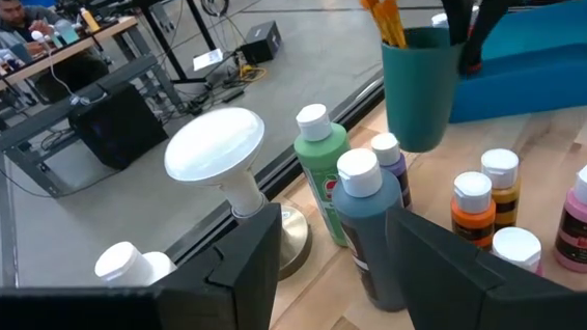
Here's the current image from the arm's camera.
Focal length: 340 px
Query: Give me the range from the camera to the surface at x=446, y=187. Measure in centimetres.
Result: 38.6 cm.
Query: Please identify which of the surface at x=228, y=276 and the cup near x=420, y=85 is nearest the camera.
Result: The surface at x=228, y=276.
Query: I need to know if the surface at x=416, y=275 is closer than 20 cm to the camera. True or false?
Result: True.
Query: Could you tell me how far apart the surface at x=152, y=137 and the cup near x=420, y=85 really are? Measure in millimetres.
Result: 2566 mm.
